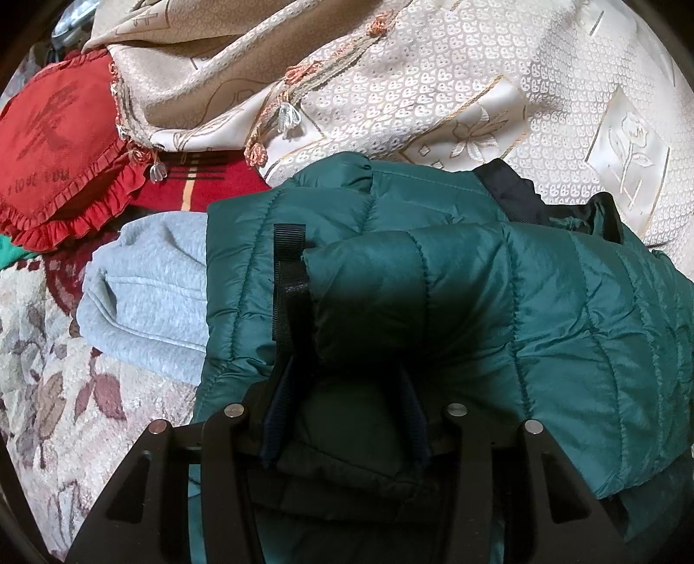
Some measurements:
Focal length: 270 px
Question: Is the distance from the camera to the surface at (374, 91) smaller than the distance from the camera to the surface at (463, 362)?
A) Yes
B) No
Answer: B

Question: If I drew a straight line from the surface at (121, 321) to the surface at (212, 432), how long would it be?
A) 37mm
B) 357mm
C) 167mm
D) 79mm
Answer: C

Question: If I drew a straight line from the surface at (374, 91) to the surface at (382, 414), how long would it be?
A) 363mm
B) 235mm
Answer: B

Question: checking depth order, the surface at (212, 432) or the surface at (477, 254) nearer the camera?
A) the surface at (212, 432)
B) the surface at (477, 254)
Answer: A

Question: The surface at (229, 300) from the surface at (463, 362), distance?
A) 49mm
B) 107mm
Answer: B

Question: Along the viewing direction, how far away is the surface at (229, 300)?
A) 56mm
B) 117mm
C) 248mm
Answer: B

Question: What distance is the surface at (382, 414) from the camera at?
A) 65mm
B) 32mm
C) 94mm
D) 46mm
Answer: C

